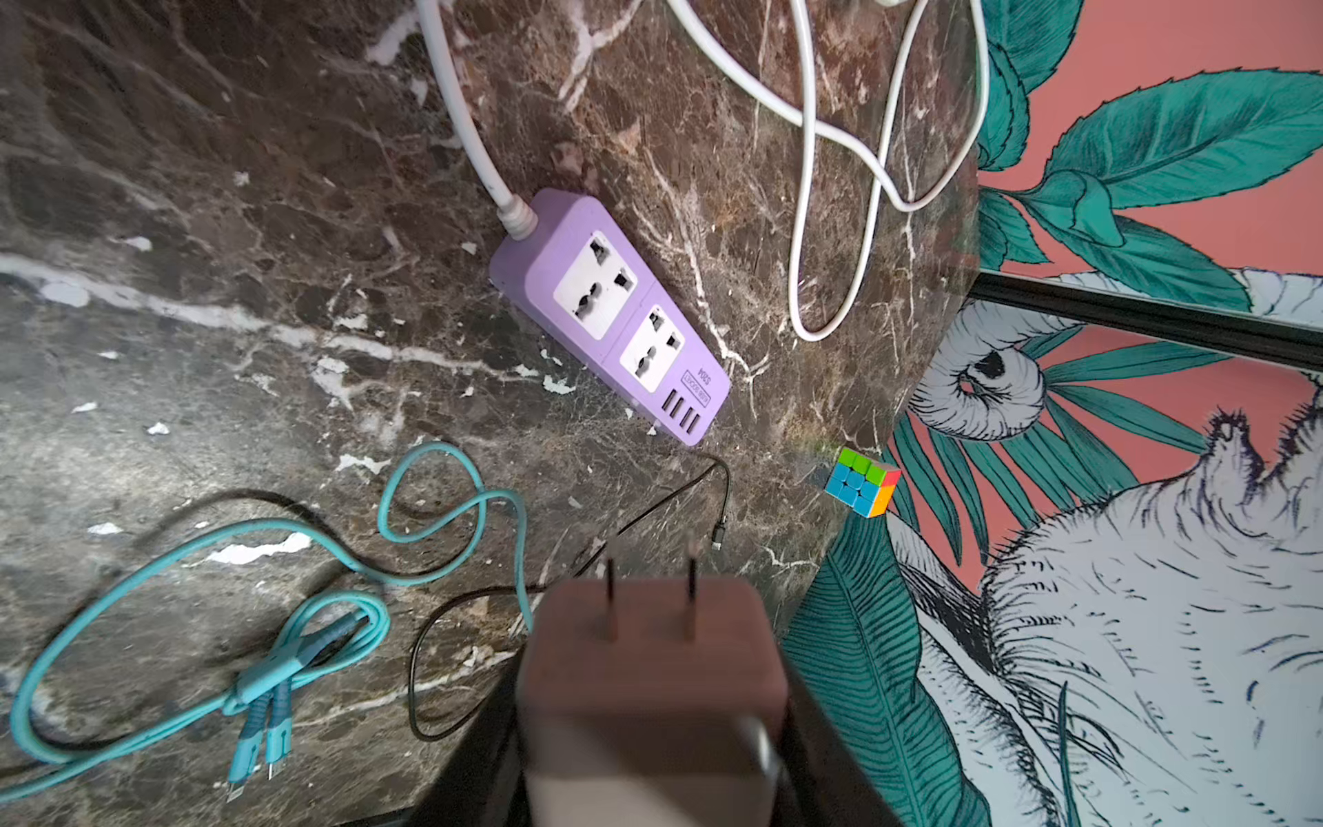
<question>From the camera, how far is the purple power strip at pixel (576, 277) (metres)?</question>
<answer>Roughly 0.195 m</answer>
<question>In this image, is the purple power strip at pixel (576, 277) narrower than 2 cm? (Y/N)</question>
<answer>N</answer>
